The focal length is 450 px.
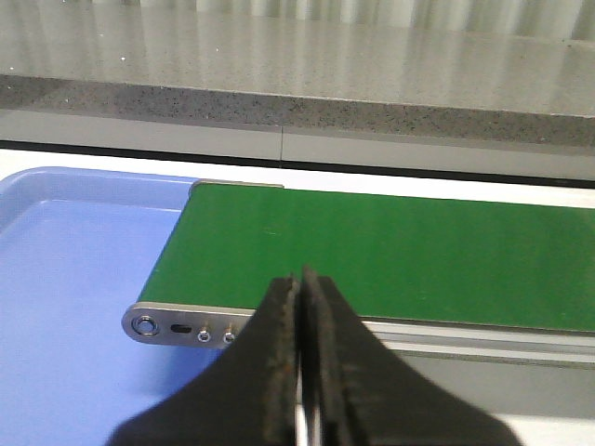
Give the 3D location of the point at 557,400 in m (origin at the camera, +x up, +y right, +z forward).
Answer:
(-0.131, 0.170, 0.302)

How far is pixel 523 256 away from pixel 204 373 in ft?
0.984

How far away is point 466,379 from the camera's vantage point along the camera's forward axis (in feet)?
1.026

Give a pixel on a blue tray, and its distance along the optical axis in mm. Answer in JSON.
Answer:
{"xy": [65, 308], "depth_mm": 346}

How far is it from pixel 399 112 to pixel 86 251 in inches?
14.36

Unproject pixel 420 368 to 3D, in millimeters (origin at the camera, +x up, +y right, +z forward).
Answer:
(-112, 83, 310)

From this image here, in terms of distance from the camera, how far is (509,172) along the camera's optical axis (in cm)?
58.1

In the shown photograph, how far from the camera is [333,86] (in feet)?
1.880

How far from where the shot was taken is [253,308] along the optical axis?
0.261 m

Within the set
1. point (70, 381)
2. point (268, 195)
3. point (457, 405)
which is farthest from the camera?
point (268, 195)

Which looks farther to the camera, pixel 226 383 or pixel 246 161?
pixel 246 161

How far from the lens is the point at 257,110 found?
0.544m

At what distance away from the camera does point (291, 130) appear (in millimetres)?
558

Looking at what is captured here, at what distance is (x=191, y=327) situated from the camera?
0.848 ft

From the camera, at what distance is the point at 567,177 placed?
583mm

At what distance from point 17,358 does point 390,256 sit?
0.258 meters

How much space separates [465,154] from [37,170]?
482 millimetres
